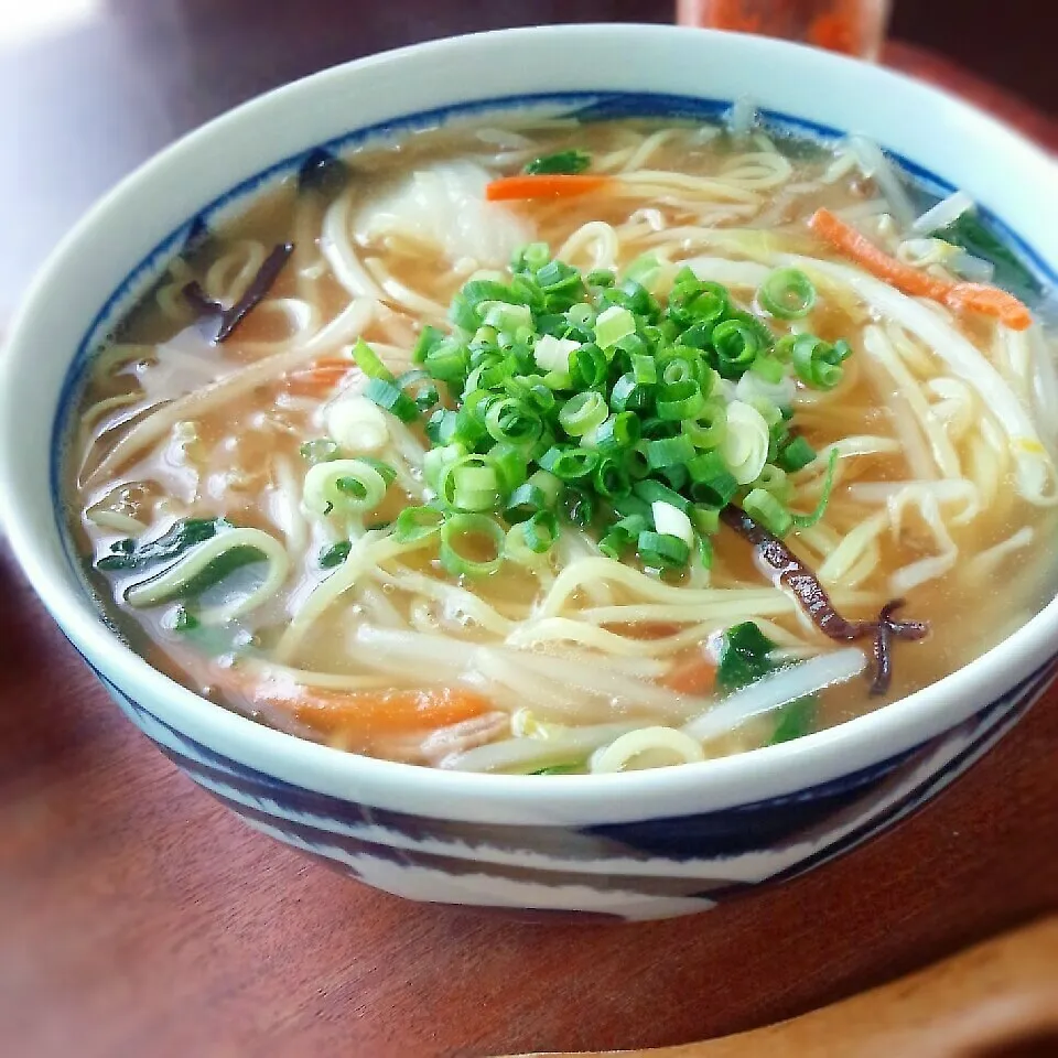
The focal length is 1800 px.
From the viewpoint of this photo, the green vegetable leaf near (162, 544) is 32.3 centimeters away.
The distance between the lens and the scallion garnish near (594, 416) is 31.5 centimeters.
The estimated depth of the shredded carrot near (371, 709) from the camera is 29.7 centimeters.
